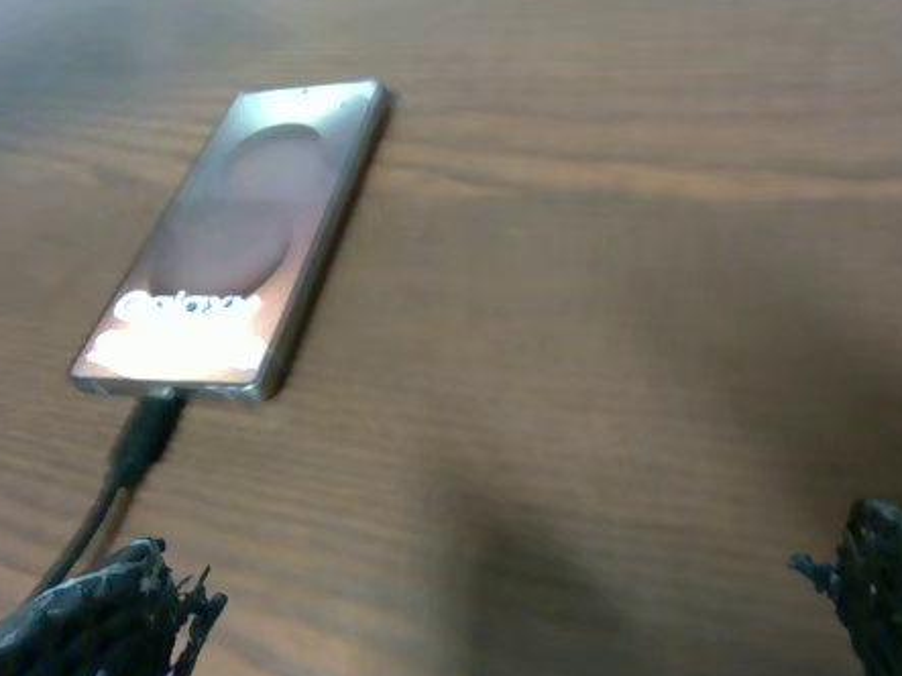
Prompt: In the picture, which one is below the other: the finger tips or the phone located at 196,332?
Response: the finger tips

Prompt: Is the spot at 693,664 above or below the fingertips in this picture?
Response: below

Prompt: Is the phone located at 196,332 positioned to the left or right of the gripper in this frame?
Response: left

